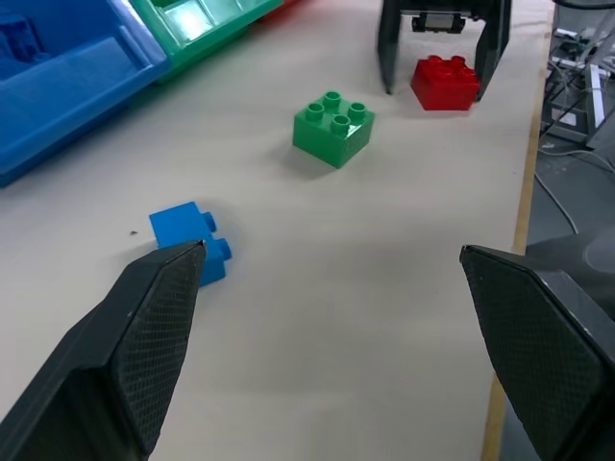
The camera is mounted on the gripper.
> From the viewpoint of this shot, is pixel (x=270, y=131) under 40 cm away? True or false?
true
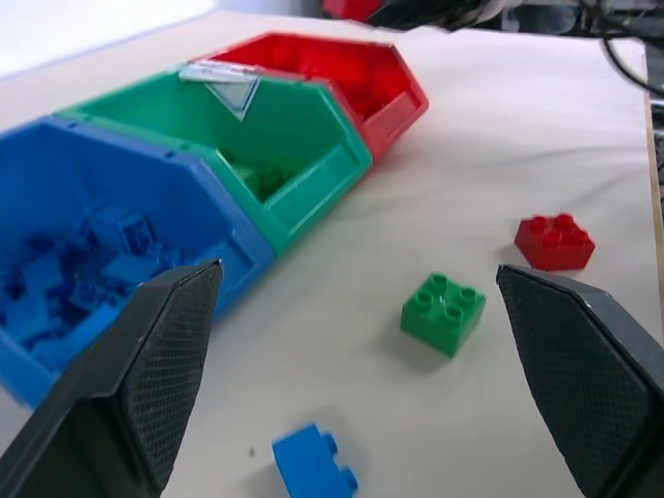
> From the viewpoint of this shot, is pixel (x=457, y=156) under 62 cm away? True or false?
true
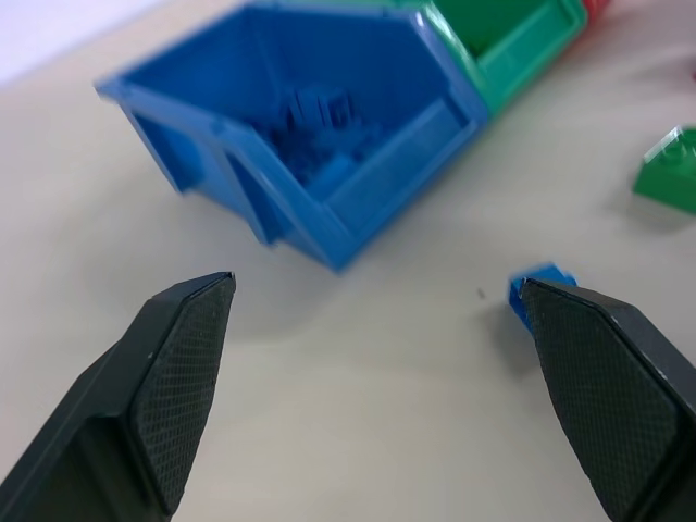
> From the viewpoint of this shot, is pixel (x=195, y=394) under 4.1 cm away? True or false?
false
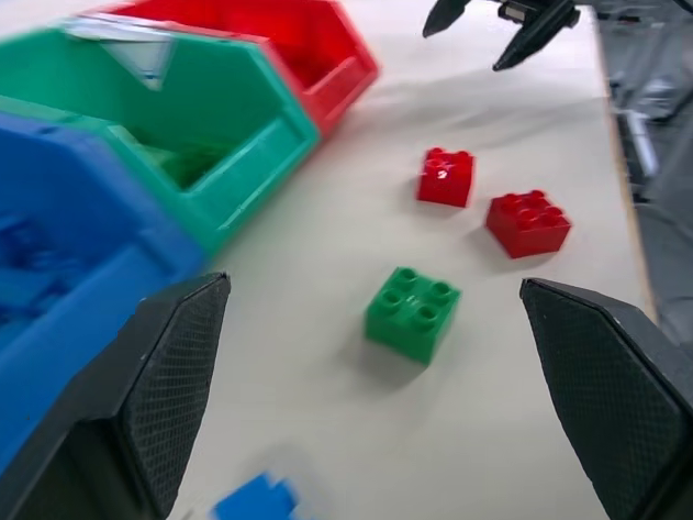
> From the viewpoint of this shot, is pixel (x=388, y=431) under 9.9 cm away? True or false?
false
